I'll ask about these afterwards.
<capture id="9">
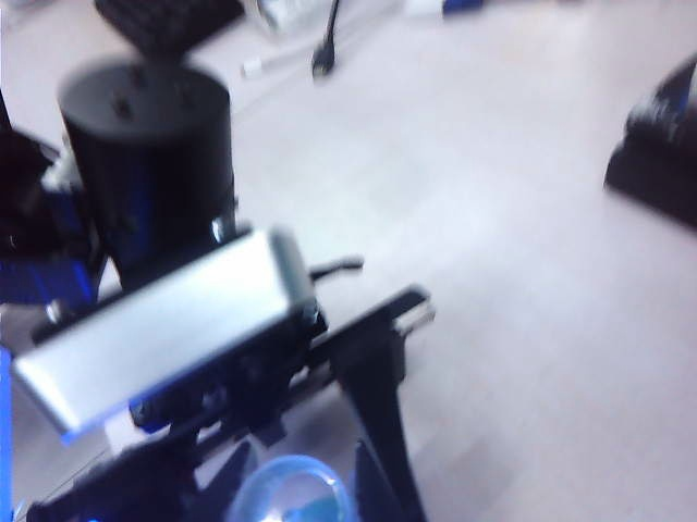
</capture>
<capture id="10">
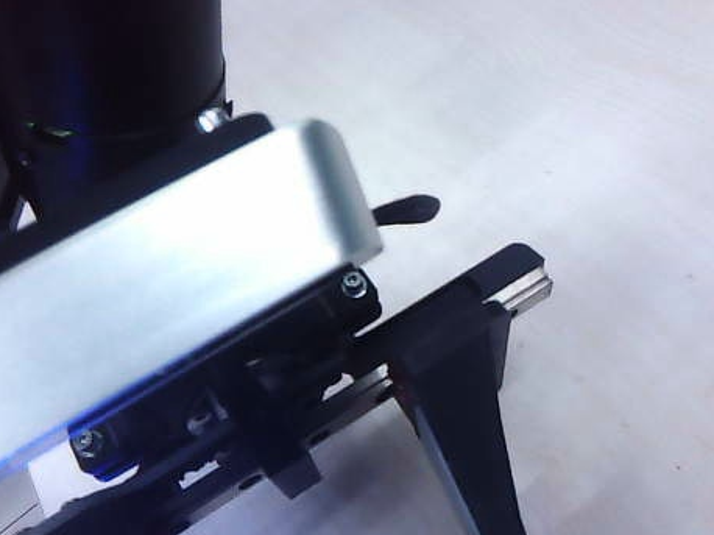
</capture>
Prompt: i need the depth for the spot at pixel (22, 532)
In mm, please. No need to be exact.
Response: Depth: 162 millimetres.

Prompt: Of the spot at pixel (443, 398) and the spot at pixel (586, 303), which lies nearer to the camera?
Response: The spot at pixel (443, 398) is closer.

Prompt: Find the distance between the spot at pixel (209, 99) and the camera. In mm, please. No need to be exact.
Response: Close to 177 millimetres.

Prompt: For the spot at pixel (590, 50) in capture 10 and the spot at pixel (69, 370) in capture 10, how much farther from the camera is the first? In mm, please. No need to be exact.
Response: The spot at pixel (590, 50) in capture 10 is 226 millimetres farther back.

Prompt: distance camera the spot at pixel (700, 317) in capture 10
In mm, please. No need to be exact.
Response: That's 226 millimetres.

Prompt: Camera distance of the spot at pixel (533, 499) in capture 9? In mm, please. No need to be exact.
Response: Its depth is about 210 millimetres.

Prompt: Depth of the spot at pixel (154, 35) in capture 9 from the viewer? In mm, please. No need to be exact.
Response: Estimated at 593 millimetres.

